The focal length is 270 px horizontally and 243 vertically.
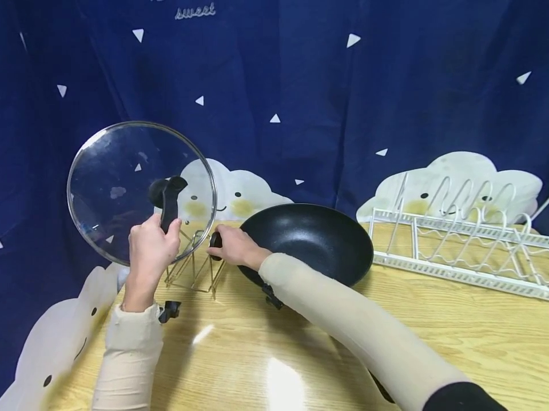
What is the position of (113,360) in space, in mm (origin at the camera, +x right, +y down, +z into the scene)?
(-206, 222, 330)

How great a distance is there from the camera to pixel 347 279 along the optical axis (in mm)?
577

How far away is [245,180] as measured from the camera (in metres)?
0.749

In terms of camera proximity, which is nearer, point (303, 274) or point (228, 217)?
point (303, 274)

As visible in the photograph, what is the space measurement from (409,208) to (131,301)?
69.7 cm

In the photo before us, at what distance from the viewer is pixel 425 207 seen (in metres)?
0.746

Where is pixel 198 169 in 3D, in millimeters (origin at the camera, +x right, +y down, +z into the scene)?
(-214, -115, 756)

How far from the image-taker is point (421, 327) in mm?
546

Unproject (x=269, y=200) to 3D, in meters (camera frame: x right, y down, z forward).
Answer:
(-0.014, -0.016, 0.784)

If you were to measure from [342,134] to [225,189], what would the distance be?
34.2 cm

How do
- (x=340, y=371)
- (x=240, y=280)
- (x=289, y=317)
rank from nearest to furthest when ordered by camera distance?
1. (x=340, y=371)
2. (x=289, y=317)
3. (x=240, y=280)

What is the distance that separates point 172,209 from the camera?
45.4 cm

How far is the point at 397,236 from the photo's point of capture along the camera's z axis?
2.488ft

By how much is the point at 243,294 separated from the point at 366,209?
417mm

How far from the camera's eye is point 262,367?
0.490 metres

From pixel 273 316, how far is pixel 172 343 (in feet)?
0.690

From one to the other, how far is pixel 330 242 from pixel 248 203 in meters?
0.261

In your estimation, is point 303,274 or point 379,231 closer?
point 303,274

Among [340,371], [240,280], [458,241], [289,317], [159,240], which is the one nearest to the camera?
[159,240]

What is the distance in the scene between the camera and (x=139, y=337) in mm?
339

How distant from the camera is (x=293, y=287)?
0.409m

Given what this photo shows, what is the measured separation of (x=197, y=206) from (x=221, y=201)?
7.1 cm

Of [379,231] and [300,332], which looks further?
[379,231]
